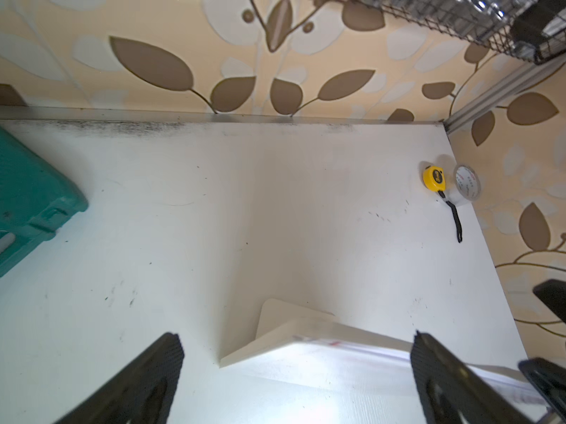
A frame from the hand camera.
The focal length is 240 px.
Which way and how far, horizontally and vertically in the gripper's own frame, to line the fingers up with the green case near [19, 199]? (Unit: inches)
12.9 left; 1.0 down

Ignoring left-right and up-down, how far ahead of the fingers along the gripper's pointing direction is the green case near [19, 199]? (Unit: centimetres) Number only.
19.2

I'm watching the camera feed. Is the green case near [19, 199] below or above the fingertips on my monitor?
above

